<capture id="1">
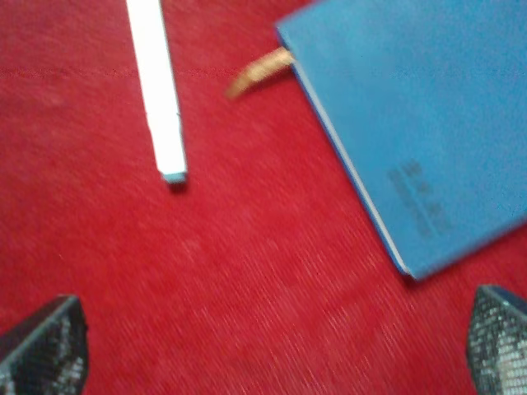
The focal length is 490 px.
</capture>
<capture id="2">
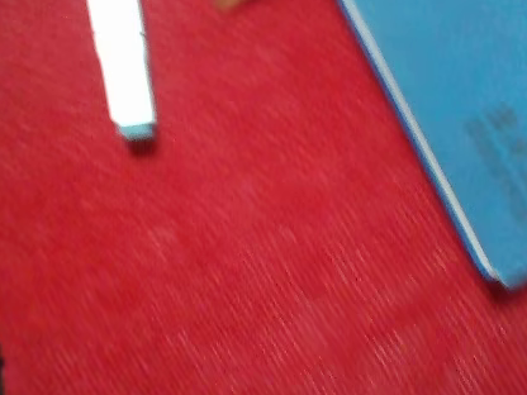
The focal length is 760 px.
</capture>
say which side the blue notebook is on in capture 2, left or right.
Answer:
right
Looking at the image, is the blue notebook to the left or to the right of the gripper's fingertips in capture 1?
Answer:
right
